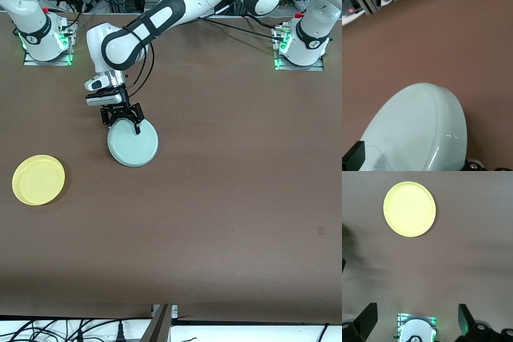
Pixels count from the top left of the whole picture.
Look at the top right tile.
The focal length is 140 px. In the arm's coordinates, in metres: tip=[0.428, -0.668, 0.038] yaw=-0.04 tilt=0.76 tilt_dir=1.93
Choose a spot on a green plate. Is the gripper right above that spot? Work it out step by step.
Green plate: at (415, 137)
Where the gripper would land: (407, 144)
Gap right in the picture ≈ 0.024 m
Gap up in the picture ≈ -0.003 m
Picture right, in the arm's axes = (cos(yaw), sin(yaw)) = (cos(-0.04), sin(-0.04)) = (0.999, -0.040)
Picture up, in the arm's axes = (-sin(yaw), cos(yaw)) = (0.040, 0.999)
Move = gap right × picture right + gap up × picture up = 0.024 × (0.999, -0.040) + (-0.003) × (0.040, 0.999) = (0.024, -0.004) m
New position = tip + move = (0.428, -0.668) + (0.024, -0.004) = (0.452, -0.672) m
Distance to move = √(0.024² + (-0.004)²) = 0.024 m
Lined up (within 0.02 m)? 0.024 ≥ 0.02, so no
